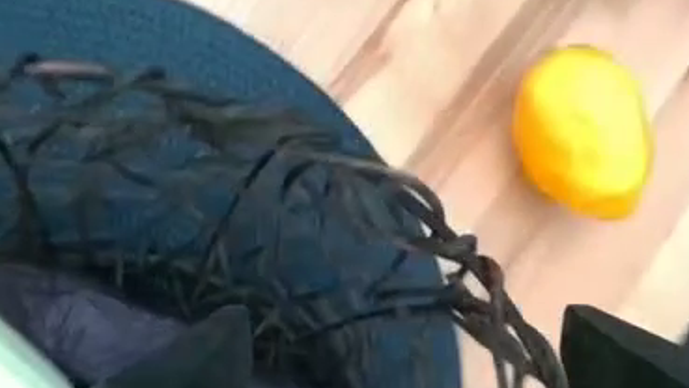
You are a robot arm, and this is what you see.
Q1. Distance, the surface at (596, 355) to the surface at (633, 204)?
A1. Roughly 19.4 centimeters.

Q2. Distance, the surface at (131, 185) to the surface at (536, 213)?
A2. Roughly 18.9 centimeters.

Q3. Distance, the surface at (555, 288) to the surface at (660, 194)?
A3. Roughly 7.8 centimeters.

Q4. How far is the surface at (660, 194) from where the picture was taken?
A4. 31.7 centimeters, roughly.

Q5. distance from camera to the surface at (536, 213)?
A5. It's 29.6 centimeters away.

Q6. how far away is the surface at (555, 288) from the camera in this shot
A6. Looks like 29.9 centimeters.

